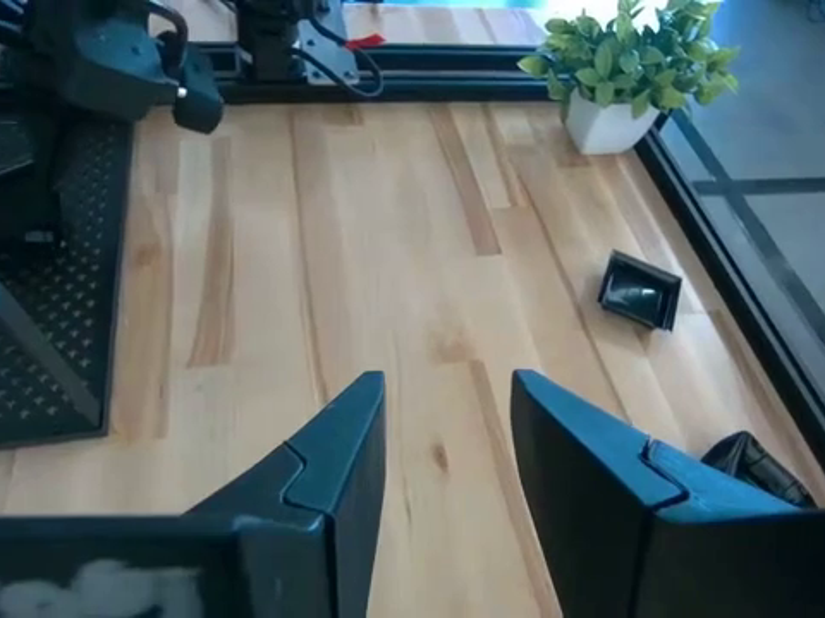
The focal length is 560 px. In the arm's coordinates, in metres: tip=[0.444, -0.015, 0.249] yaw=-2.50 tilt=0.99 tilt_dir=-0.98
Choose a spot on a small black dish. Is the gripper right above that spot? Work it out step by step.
Small black dish: pixel (638, 294)
Going straight down, the gripper lands at: (390, 603)
Error right in the image ≈ 0.198 m
Error up in the image ≈ 0.229 m
Image right, in the arm's axes = (cos(yaw), sin(yaw)) = (cos(-2.50), sin(-2.50)) = (-0.801, -0.598)
Image up, in the arm's axes = (-sin(yaw), cos(yaw)) = (0.598, -0.801)
Move = error right * image right + error up * image up = 0.198 * (-0.801, -0.598) + 0.229 * (0.598, -0.801) = (-0.022, -0.302) m
Target = tip + move = (0.444, -0.015) + (-0.022, -0.302) = (0.422, -0.317) m
Length of the move = sqrt((-0.022)^2 + (-0.302)^2) = 0.303 m
Lined up (within 0.02 m)? 0.303 >= 0.02, so no
